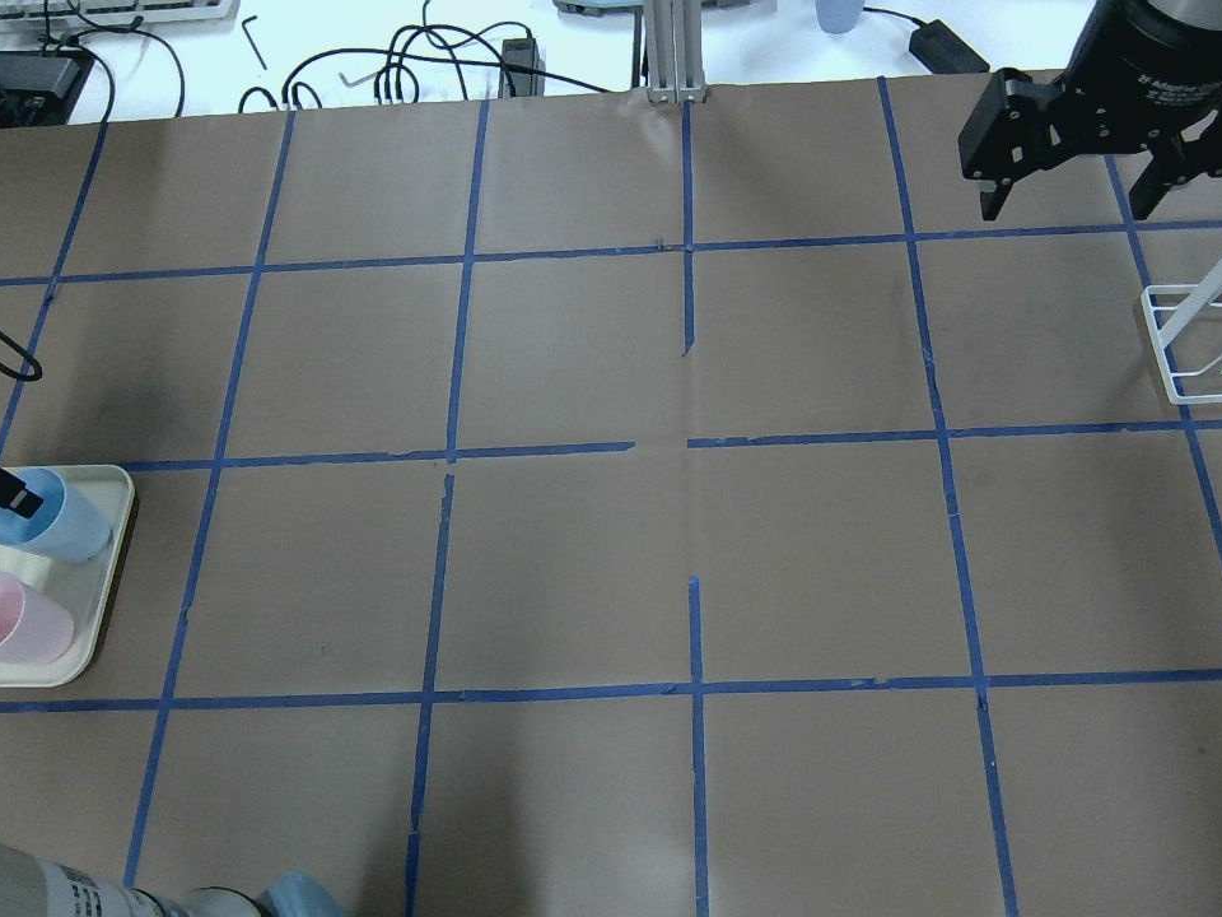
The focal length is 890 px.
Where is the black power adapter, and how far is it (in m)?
(934, 45), 1.164 m
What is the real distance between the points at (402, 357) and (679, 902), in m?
0.59
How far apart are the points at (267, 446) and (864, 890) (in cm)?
69.8
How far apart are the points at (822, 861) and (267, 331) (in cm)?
76.8
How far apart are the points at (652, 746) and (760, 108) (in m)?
0.73
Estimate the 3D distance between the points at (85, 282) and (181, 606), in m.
0.43
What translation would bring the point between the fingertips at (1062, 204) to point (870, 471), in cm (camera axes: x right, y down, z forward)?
-5.1, 17.2, 30.8
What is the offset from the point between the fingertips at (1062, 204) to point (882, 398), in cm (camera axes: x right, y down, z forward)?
-3.1, 9.8, 34.2
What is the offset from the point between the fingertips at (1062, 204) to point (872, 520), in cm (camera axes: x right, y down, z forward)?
-5.4, 21.7, 28.5
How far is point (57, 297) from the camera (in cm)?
100.2
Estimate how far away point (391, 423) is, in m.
0.91
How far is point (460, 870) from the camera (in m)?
0.74
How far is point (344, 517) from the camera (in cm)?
87.0
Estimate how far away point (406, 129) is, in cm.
108.3
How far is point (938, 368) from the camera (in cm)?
90.3
